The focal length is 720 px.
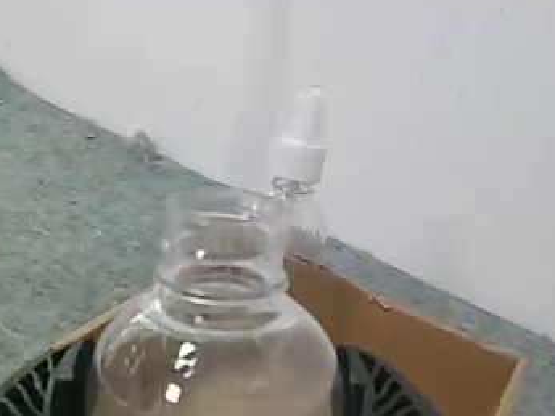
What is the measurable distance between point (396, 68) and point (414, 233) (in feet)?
0.370

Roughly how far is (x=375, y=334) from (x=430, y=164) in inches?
6.33

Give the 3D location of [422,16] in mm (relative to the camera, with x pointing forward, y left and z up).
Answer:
(472, -91, 121)

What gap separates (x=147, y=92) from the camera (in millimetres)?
603

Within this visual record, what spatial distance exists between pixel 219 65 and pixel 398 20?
146 millimetres

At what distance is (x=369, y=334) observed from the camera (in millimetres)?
373

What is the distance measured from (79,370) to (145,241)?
0.352m

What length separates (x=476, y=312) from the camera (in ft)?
1.597

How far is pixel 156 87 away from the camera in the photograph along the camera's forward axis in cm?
59.6

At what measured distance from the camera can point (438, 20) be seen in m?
0.468

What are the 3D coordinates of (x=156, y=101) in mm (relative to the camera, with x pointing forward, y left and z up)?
(600, 101, 89)

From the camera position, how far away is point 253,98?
1.806ft

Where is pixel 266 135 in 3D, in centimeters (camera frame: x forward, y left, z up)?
(55.2, 0.9, 5.5)

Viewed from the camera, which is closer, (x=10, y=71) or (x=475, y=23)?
(x=475, y=23)

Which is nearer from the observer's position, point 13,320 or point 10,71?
point 13,320

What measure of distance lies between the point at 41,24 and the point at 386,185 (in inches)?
14.08

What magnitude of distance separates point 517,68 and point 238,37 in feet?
0.657

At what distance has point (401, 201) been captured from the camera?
1.669ft

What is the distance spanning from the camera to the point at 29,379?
0.111 m

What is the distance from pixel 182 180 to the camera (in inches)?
22.31

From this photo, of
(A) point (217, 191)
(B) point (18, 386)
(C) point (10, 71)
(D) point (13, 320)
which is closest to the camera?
(B) point (18, 386)

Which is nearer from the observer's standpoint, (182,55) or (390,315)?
(390,315)

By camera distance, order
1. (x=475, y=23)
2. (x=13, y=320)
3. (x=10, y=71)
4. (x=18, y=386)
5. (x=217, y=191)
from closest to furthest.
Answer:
(x=18, y=386) < (x=13, y=320) < (x=475, y=23) < (x=217, y=191) < (x=10, y=71)
